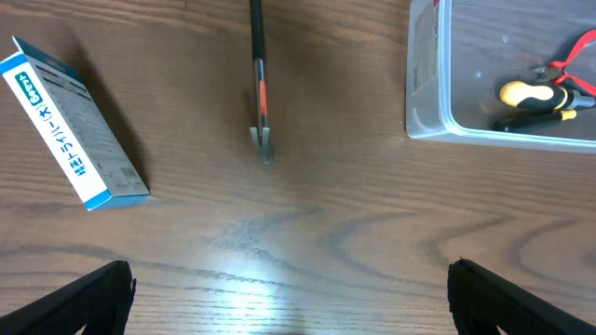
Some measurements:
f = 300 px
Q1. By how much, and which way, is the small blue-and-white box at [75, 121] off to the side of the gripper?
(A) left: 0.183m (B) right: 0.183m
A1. A

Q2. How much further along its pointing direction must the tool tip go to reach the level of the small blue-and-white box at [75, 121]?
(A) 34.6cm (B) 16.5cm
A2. B

